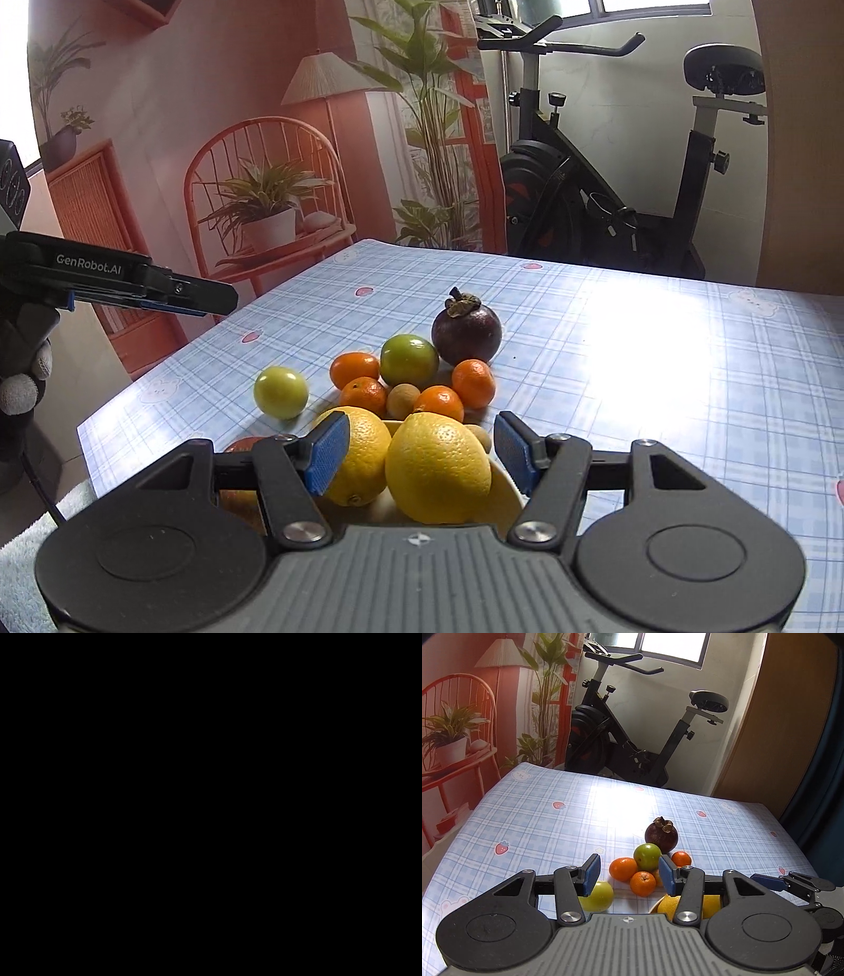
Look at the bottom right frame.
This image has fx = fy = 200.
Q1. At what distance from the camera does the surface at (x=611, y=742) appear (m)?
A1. 1.205 meters

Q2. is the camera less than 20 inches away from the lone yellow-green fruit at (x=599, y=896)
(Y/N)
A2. Y

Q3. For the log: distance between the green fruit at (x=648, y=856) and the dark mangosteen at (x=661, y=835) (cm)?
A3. 5.3 centimeters

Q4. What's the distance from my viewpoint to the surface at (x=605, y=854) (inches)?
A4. 13.1 inches

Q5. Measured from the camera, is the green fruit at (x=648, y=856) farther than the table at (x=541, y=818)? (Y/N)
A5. N

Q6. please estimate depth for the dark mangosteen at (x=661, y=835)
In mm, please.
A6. 334 millimeters

